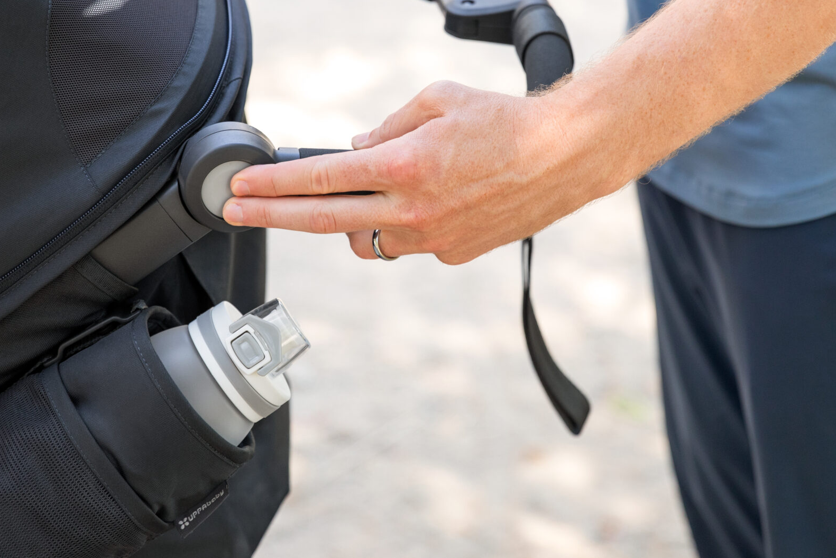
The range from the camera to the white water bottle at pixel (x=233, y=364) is 98.0 cm.
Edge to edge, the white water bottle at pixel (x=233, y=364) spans 7.6 cm.
